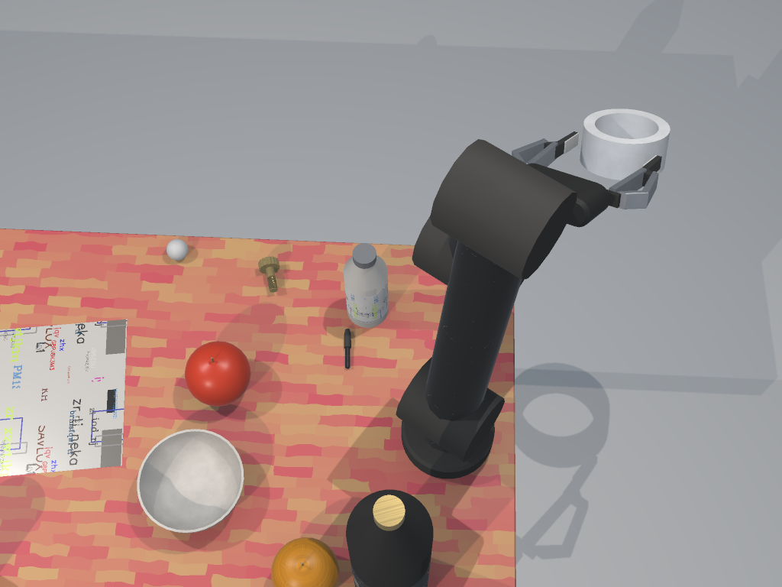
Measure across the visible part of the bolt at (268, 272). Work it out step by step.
Real span ≈ 4.5 cm
Opposite edges: (268, 256), (268, 288)
Span in pixels = 288 - 256 = 32 px
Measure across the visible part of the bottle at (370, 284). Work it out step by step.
Real span ≈ 5.5 cm
Opposite edges: (344, 286), (387, 284)
Span in pixels = √((387 - 344)² + (286 - 284)²) = 43 px
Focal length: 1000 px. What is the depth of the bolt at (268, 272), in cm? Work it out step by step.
Distance = focal length · real span / span in pixels = 1000 · 4.5 / 32 = 140.6 cm
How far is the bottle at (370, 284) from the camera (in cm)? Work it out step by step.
Distance = focal length · real span / span in pixels = 1000 · 5.5 / 43 = 127.9 cm
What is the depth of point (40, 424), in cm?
130.9
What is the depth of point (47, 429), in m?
1.31
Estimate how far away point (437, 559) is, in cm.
122.4
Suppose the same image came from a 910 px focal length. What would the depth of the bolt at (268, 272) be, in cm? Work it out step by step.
Distance = focal length · real span / span in pixels = 910 · 4.5 / 32 = 128.0 cm
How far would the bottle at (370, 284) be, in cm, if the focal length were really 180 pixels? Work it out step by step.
Distance = focal length · real span / span in pixels = 180 · 5.5 / 43 = 23.0 cm
